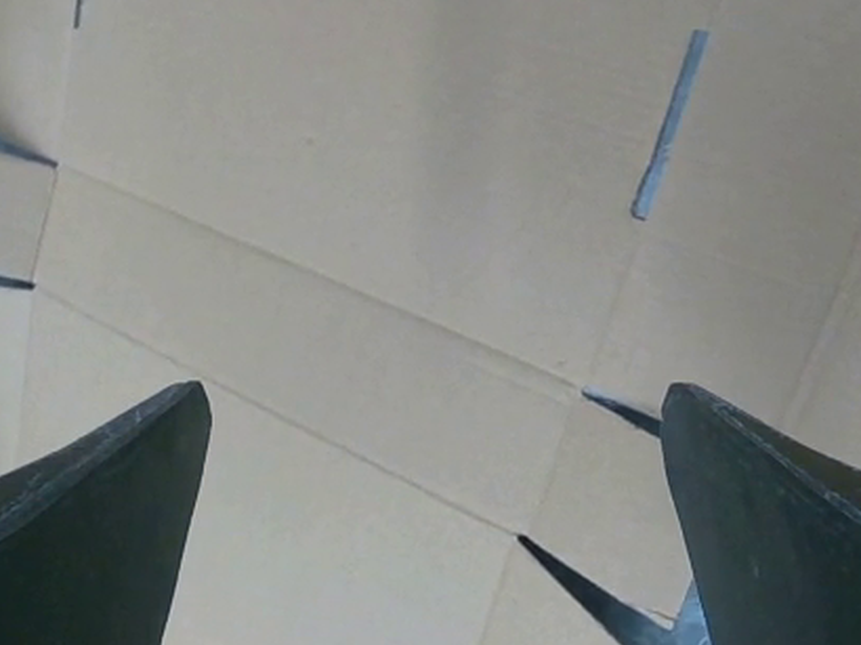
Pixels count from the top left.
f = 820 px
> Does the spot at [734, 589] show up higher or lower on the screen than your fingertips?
The spot at [734, 589] is lower in the photo.
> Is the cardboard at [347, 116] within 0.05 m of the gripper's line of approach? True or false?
False
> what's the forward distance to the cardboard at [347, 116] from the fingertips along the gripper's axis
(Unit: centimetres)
16.3 cm from the fingertips.
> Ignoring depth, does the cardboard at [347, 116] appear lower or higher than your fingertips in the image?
The cardboard at [347, 116] is higher in the image.
